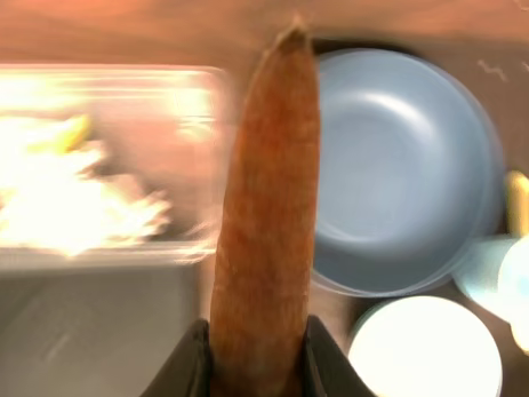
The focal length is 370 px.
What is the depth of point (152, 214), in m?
0.332
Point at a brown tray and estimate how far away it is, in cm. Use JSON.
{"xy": [517, 80], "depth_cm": 36.3}
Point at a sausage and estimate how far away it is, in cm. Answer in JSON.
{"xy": [267, 223], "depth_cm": 8.4}
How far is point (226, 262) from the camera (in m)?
0.088
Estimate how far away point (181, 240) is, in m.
0.355
